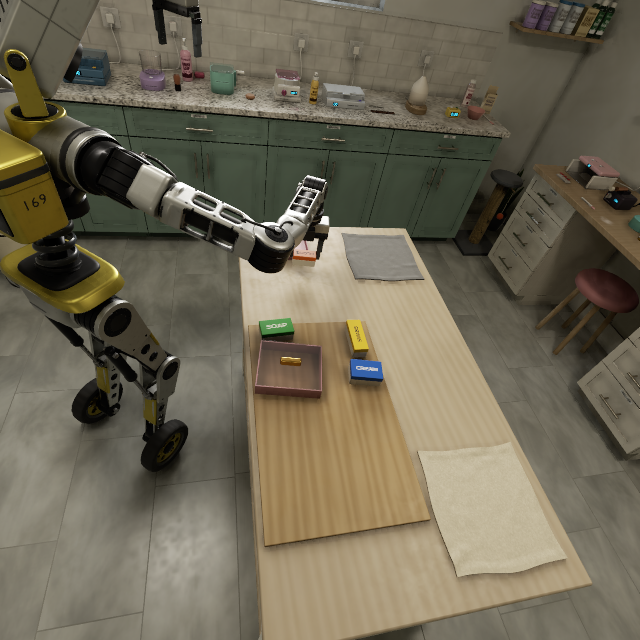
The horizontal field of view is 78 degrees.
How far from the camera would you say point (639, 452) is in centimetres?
185.2

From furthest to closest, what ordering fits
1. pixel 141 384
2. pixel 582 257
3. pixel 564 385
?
pixel 582 257
pixel 564 385
pixel 141 384

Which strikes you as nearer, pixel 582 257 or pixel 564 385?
pixel 564 385

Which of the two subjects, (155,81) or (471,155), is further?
(471,155)

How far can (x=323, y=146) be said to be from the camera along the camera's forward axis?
2.196 m

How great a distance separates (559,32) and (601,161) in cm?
82.1

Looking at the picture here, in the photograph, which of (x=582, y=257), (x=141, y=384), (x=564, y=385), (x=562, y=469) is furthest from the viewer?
(x=582, y=257)

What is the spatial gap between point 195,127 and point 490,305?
6.711ft

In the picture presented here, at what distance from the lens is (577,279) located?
6.978 feet

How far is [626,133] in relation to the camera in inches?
89.84

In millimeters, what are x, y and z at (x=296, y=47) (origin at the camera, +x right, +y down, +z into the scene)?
(-133, -1541, 2219)

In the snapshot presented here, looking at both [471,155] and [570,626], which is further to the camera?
[471,155]

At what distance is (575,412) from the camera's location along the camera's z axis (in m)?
2.083

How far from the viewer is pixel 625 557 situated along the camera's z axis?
161.8cm

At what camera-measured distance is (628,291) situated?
82.01 inches

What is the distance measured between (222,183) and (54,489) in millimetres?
1685

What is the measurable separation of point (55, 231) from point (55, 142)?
182 mm

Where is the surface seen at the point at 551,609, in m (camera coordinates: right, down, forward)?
(0.857, 1.072, 1.452)

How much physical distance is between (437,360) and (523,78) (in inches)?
98.12

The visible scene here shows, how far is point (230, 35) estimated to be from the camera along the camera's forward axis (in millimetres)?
2133

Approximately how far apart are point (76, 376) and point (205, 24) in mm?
1914

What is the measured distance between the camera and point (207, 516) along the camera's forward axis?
1.489 m

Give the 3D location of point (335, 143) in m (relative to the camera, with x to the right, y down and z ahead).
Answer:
(0.087, -0.988, 2.195)
